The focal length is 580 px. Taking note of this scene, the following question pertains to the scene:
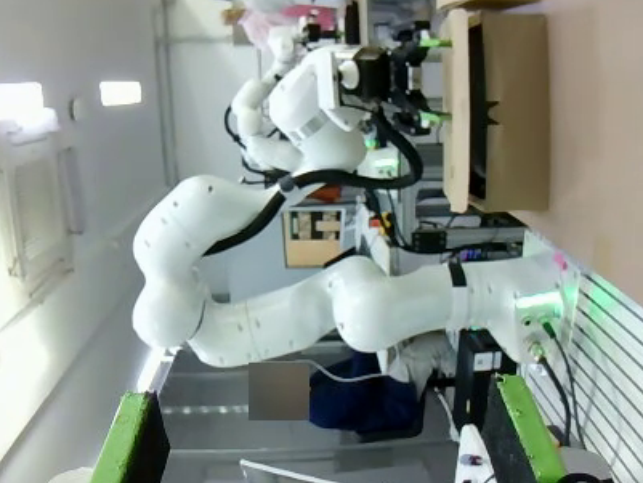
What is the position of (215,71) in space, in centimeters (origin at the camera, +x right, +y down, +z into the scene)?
(-112.1, -182.6, 603.6)

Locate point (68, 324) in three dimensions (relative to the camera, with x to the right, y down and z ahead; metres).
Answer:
(-1.549, 0.511, 3.338)

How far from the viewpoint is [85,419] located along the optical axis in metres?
3.487

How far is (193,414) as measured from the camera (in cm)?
445.7

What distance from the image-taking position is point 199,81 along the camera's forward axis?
19.822 ft

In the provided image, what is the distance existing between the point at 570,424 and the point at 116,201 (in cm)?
404.6

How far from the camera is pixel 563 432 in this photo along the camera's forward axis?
0.910m

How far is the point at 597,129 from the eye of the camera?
0.556 meters

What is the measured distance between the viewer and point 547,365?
2.940 feet

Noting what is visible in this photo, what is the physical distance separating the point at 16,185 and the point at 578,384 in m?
2.786

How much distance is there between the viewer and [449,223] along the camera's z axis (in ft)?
8.279

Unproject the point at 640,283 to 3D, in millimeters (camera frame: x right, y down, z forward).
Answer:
(298, 38, 490)

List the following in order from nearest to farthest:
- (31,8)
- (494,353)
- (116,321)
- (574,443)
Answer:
1. (574,443)
2. (494,353)
3. (31,8)
4. (116,321)

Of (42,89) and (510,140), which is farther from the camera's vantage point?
(42,89)

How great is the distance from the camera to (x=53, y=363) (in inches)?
121.13

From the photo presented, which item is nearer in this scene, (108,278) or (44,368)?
(44,368)

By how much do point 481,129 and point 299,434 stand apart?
3.864 m

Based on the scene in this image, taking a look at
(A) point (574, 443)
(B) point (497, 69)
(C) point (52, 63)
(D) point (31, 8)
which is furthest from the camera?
(C) point (52, 63)

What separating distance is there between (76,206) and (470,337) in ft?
8.225

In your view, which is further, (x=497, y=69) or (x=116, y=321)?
(x=116, y=321)

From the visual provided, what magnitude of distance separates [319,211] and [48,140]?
165.0 centimetres

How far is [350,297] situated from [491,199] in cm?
28.7

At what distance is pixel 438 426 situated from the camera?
3697mm
